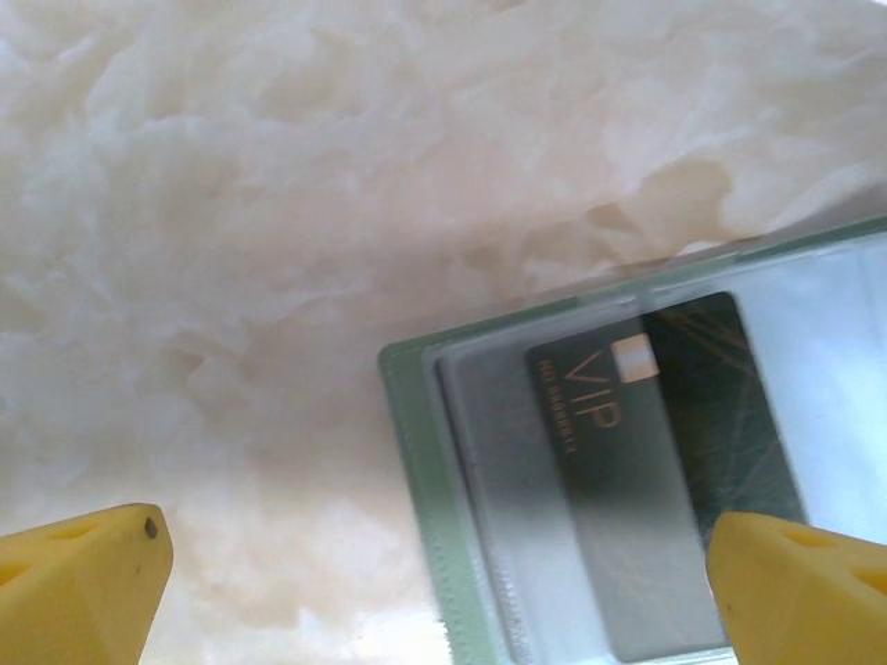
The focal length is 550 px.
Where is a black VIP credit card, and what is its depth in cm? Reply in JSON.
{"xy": [679, 363], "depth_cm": 14.1}
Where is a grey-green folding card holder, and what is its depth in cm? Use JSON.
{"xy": [541, 554], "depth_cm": 14.5}
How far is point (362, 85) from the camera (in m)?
0.163
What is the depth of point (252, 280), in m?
0.165
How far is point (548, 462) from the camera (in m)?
0.148
